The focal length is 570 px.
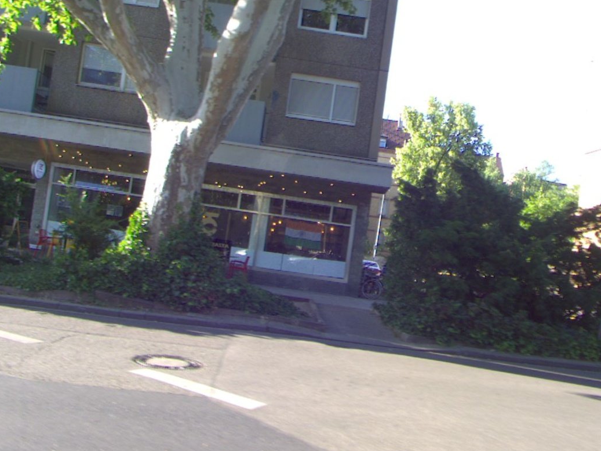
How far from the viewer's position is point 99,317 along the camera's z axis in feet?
30.2

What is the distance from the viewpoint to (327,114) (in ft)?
60.8

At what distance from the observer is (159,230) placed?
34.4ft

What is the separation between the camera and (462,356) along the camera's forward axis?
9763 mm

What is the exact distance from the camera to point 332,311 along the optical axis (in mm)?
13158

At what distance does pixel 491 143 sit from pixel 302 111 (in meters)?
45.7

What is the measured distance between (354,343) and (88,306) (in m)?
4.50

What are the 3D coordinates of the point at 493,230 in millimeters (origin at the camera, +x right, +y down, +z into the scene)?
(3724, 94, 10781)

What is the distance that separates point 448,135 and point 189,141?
180 ft

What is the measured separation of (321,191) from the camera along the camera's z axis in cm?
1824

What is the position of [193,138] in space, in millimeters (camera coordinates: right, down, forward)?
(-1916, -1499, 10508)

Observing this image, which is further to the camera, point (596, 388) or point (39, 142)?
point (39, 142)

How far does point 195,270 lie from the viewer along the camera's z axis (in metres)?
10.3

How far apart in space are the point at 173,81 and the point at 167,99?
0.36 meters

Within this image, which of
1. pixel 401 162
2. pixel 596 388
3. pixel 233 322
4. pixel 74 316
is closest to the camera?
pixel 596 388

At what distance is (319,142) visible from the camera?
1839cm

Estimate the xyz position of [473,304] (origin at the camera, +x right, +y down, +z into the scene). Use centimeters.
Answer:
(339, 148, 1096)

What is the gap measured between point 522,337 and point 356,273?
8.07m

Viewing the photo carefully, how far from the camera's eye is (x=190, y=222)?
1067 cm

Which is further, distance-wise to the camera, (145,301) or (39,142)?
(39,142)

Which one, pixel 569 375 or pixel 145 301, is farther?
pixel 145 301

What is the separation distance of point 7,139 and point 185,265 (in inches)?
467

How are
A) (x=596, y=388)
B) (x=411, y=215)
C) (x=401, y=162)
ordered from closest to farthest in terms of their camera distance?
(x=596, y=388), (x=411, y=215), (x=401, y=162)
